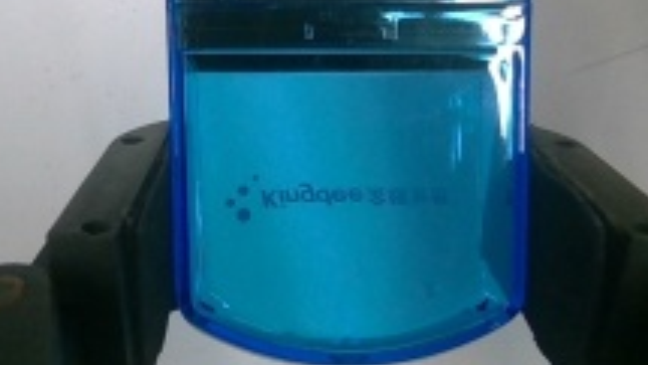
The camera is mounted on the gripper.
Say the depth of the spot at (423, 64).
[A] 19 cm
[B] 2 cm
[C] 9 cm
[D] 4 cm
[C] 9 cm
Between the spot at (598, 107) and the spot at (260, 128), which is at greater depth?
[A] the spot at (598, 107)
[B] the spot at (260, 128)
[A] the spot at (598, 107)
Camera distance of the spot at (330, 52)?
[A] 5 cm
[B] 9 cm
[B] 9 cm
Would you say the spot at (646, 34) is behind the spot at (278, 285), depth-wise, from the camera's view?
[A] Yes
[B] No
[A] Yes
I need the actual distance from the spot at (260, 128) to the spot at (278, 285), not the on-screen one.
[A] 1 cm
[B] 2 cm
[B] 2 cm
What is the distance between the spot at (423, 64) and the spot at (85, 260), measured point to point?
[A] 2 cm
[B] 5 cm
[B] 5 cm
